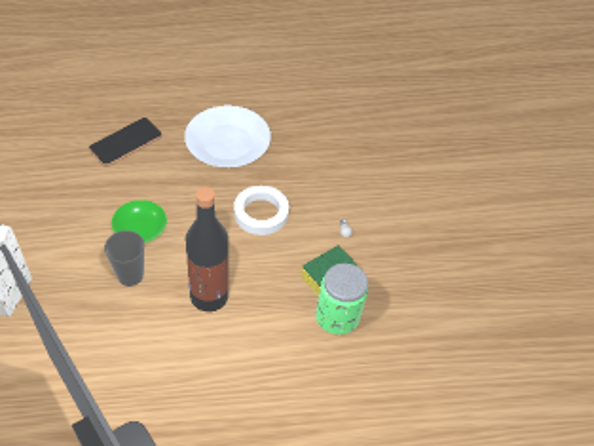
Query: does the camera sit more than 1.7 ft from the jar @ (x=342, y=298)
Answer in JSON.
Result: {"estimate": true}
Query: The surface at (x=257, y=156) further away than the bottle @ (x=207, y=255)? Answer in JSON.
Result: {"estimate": true}
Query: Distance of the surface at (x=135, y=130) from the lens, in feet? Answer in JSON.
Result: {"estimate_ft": 5.4}
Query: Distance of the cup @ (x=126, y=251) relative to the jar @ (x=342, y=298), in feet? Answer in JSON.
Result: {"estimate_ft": 1.5}
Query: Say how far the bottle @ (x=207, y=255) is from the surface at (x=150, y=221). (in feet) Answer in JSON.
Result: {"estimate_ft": 1.0}
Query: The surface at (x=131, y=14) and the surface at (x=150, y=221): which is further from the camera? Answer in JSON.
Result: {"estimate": "surface at (x=131, y=14)"}
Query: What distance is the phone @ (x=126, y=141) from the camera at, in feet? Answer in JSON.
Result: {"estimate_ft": 5.3}
